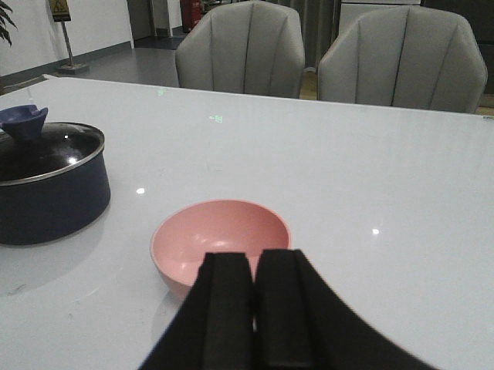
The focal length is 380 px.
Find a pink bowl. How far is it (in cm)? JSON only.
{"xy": [220, 235], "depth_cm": 42.7}
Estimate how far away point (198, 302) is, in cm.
9.1
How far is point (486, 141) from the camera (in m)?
0.69
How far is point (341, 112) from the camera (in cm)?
83.5
